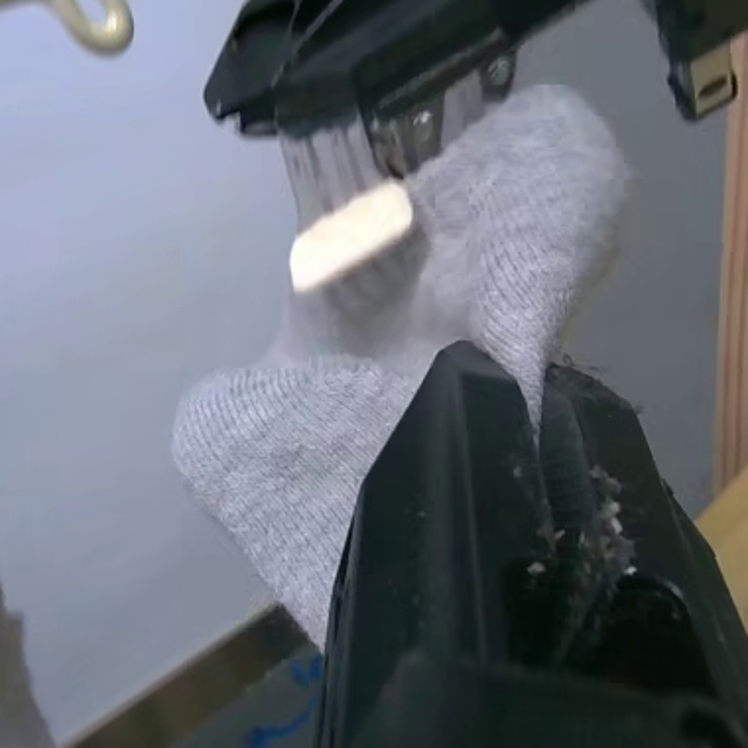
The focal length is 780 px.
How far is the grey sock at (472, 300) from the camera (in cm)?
11.0
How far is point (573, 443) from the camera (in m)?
0.07
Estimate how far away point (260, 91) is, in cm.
11.7
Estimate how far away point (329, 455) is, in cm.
10.9
